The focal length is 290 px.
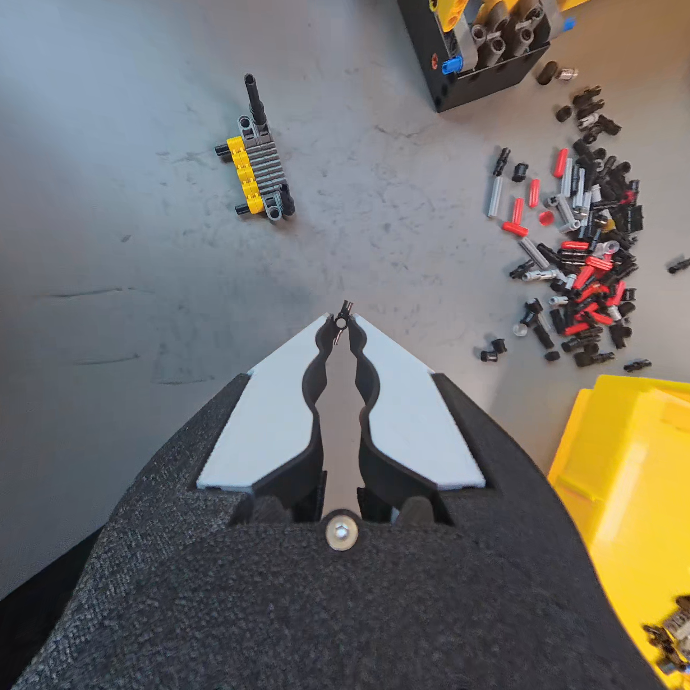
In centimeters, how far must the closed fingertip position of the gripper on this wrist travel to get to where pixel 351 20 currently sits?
16.9

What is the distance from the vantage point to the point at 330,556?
0.049m

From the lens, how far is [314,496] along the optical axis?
17.4 centimetres

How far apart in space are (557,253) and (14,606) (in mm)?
356

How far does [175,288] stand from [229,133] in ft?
0.296

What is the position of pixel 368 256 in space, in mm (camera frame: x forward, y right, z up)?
(172, 14, 53)

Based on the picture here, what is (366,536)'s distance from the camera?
51 millimetres

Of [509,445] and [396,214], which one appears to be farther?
[396,214]

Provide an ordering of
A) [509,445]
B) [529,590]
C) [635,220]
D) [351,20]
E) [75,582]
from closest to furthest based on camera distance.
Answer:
1. [529,590]
2. [509,445]
3. [75,582]
4. [351,20]
5. [635,220]

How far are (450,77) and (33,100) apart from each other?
0.699 feet

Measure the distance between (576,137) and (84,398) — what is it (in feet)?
1.087

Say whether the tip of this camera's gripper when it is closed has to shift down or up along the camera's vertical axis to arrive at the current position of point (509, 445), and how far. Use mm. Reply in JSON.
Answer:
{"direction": "down", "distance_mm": 39}

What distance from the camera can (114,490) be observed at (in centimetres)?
16.1

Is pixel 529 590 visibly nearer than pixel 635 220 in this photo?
Yes

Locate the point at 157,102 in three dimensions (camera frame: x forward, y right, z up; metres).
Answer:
(0.154, -0.099, 0.129)

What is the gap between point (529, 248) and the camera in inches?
7.10

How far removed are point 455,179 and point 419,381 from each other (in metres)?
0.147

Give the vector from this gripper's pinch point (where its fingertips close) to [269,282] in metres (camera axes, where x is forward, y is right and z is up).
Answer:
(0.013, -0.043, 0.021)

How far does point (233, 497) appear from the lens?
0.060 meters

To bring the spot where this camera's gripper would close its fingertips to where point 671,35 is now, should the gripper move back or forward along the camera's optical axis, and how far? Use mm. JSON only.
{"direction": "forward", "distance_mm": 35}

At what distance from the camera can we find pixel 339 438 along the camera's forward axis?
176 mm

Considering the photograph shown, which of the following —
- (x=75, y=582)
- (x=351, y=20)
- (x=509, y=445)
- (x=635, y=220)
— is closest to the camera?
(x=509, y=445)

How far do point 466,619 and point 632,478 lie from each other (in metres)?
0.160

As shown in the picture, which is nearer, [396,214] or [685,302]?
[396,214]

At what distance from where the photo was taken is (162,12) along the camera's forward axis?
152mm

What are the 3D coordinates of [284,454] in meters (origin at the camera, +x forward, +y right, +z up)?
(0.069, -0.015, -0.026)

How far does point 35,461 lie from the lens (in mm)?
155
